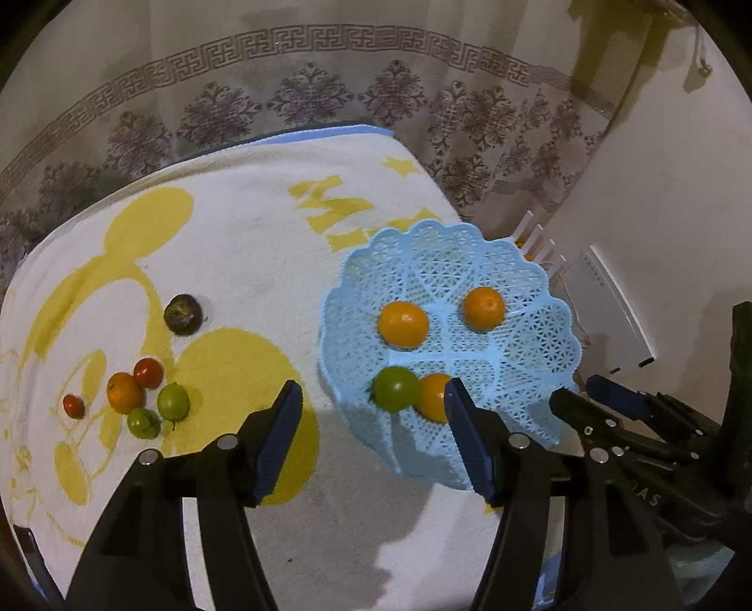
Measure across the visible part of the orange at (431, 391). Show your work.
Actual span ~ 3.5 cm
Endpoints: (430, 421), (433, 373)
Span in pixels = sqrt((433 - 430)**2 + (421 - 373)**2) = 48 px
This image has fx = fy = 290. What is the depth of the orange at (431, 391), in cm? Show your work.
Depth = focal length * actual span / span in pixels = 290 * 3.5 / 48 = 21.1 cm
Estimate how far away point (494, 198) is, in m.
0.79
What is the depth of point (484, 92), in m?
0.38
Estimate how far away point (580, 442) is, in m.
0.21
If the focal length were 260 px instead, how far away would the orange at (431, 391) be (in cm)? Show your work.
Depth = focal length * actual span / span in pixels = 260 * 3.5 / 48 = 19.0 cm
